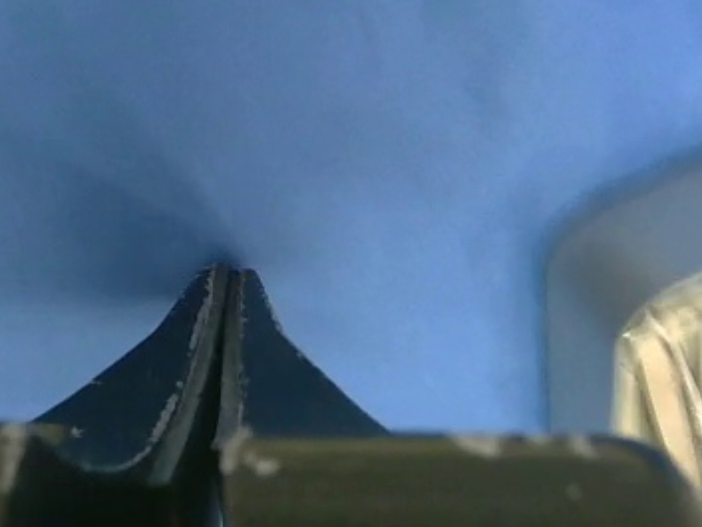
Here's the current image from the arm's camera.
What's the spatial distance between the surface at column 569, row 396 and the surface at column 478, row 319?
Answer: ~0.035 meters
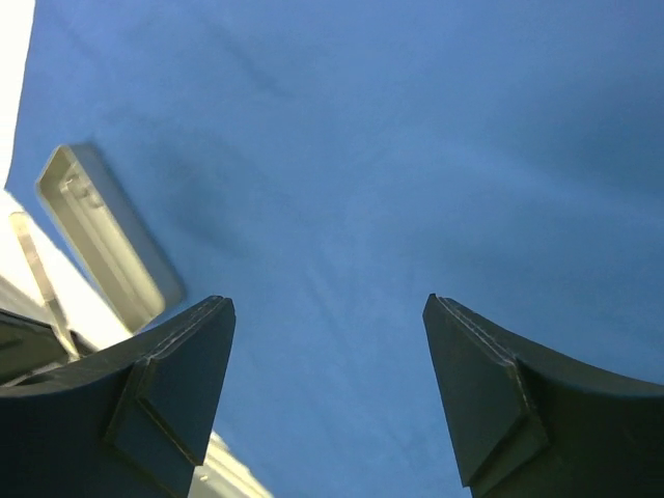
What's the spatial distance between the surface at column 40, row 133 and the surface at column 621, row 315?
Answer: ~0.582 meters
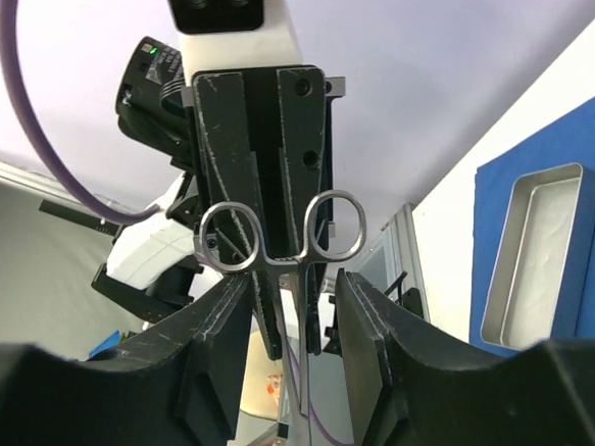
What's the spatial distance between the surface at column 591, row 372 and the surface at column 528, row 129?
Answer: ~0.600 meters
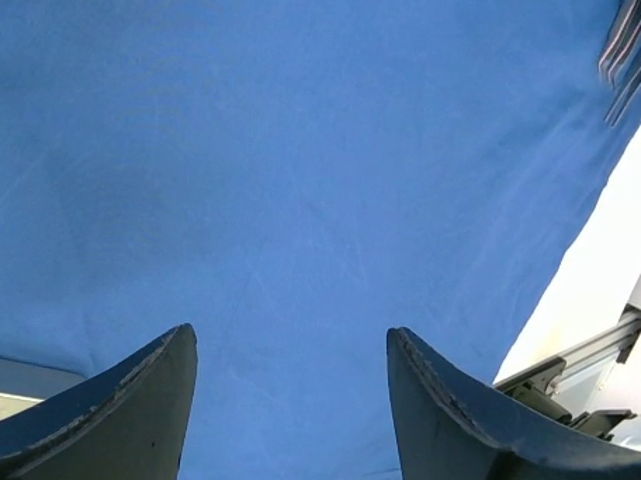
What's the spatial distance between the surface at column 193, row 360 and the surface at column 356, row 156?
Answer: ~0.213 meters
